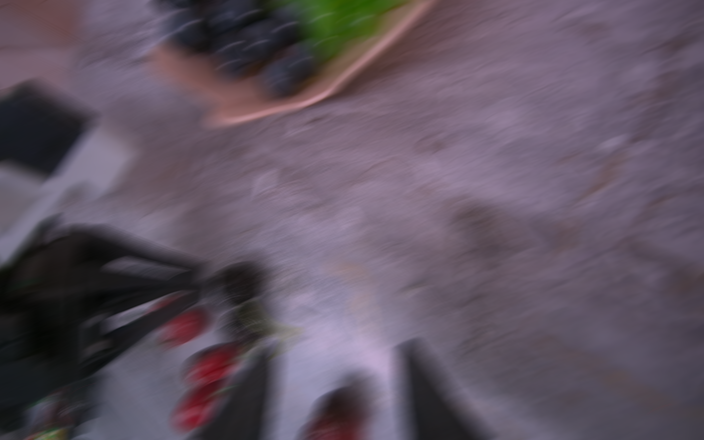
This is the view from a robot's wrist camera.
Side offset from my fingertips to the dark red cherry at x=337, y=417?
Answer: right: 0.3 centimetres
